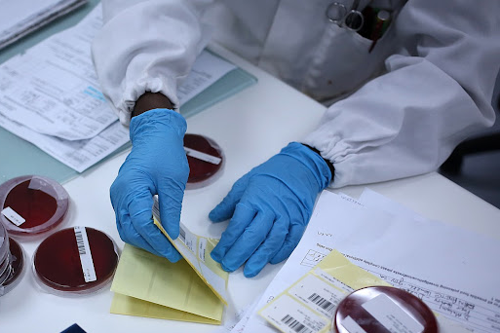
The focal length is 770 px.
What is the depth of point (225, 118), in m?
0.944
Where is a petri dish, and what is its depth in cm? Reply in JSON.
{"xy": [386, 328], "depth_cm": 65.7}
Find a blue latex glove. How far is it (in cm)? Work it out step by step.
Pixel: (151, 180)
Endpoints: (145, 248), (159, 108)
Size in pixels = √((159 − 145)² + (248 − 108)²) = 141 px
Physical size ≈ 14.5 cm
Depth = focal length × physical size / size in pixels = 770 × 14.5 / 141 = 79.2 cm
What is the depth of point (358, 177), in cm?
86.0
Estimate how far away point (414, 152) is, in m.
0.885
